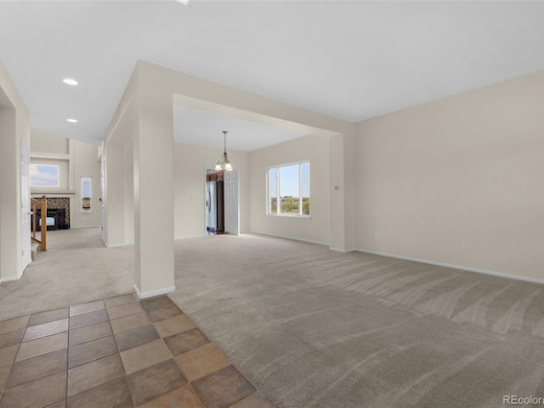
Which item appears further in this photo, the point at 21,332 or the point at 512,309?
the point at 512,309

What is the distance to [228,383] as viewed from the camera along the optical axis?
156 cm

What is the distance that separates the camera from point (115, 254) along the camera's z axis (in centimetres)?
498

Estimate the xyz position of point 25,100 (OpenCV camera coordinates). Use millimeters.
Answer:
(-3958, -1660, 3886)

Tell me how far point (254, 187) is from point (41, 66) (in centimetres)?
606

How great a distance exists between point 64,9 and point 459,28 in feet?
11.8

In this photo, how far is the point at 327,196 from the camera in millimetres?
6349

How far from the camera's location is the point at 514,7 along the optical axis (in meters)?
2.34

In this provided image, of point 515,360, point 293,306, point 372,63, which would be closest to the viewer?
point 515,360

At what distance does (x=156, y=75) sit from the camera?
9.64 feet

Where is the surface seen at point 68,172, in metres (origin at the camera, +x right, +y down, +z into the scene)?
(-7.92, -1.23, 9.51)

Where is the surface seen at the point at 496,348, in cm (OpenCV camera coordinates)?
(167, 108, 201)

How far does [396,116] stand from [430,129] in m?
0.67

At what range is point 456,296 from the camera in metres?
3.07

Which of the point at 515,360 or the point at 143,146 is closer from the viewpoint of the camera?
the point at 515,360

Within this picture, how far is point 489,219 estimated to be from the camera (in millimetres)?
3940

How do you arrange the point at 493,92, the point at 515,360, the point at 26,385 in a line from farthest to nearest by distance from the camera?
the point at 493,92 > the point at 515,360 > the point at 26,385

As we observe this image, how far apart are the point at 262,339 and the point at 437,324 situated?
1.58 metres

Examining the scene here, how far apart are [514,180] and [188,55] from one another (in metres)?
4.56

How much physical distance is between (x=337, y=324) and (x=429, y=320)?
87 centimetres

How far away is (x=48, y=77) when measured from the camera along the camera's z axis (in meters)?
3.19

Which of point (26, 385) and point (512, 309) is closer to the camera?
point (26, 385)

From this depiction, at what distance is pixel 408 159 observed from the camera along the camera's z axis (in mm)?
4813
